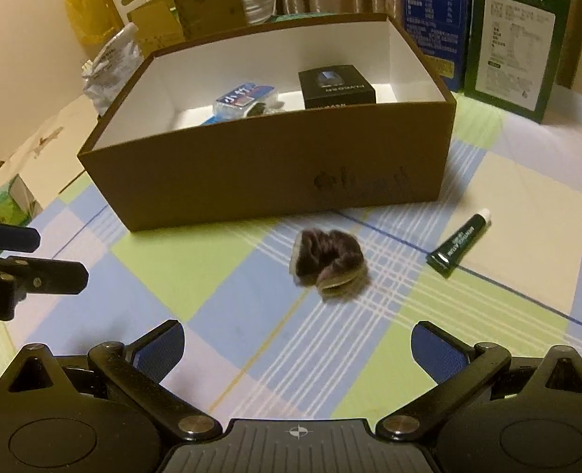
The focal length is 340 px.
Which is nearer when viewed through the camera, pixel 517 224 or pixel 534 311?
pixel 534 311

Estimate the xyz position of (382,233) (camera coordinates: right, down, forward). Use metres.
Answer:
(0.085, -0.003, 0.318)

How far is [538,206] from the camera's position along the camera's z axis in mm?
302

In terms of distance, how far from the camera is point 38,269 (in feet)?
0.496

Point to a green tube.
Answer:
(459, 245)

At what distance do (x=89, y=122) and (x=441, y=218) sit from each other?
1381 millimetres

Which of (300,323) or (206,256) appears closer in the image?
(300,323)

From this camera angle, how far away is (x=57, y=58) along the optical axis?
1.218 meters

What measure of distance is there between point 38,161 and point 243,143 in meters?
1.306

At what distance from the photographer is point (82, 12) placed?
1.090 meters

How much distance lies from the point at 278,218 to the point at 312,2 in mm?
1524

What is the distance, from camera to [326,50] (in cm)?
43.3

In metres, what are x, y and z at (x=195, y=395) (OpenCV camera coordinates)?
(-0.076, 0.125, 0.247)

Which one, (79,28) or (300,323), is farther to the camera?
(79,28)

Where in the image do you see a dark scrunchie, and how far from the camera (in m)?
[329, 265], 0.273 m

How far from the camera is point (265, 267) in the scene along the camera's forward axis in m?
0.315

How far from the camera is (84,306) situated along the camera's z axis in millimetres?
314

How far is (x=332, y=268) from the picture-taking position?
0.886 ft

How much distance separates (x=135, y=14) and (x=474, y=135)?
123.4cm
